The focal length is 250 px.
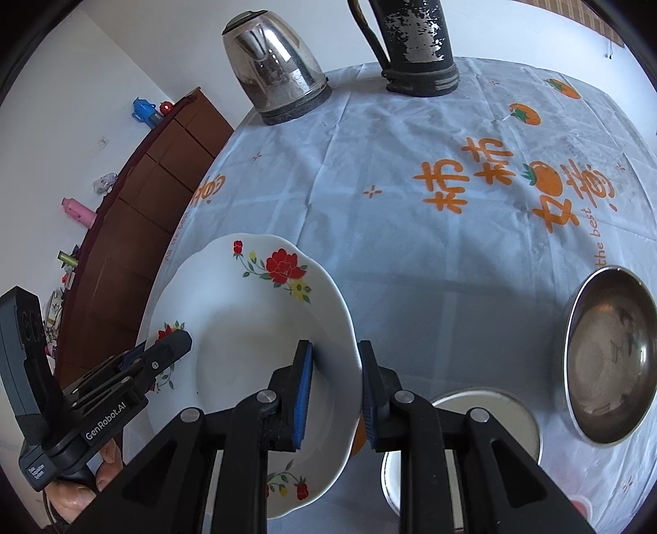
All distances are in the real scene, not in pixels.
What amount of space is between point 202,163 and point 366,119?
206.7 centimetres

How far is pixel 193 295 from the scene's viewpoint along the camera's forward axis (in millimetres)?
167

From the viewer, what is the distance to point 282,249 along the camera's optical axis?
137mm

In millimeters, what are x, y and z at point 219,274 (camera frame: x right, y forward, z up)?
(-77, 163, 6)

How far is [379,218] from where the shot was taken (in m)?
0.251

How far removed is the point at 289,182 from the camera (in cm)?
32.7

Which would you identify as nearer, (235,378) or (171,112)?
(235,378)

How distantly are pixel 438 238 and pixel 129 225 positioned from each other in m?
1.942

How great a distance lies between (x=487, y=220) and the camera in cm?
20.5

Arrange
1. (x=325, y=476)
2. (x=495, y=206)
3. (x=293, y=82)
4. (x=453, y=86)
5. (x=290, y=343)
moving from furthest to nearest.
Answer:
(x=293, y=82) > (x=453, y=86) > (x=495, y=206) > (x=290, y=343) > (x=325, y=476)

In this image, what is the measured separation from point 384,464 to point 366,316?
12.5 centimetres

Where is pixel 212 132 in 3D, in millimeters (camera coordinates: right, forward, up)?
(-1084, 1837, 1376)

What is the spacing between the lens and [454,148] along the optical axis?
248 millimetres

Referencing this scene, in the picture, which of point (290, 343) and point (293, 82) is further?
point (293, 82)

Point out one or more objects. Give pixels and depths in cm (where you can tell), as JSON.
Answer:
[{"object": "steel bowl", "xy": [612, 362]}, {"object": "desk", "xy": [370, 255], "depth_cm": 23.9}, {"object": "steel kettle", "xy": [275, 70], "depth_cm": 32.5}]

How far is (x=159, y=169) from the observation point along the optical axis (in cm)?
147.0

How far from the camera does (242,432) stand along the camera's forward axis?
6.1 centimetres

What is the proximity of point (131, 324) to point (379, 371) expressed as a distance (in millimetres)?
2039
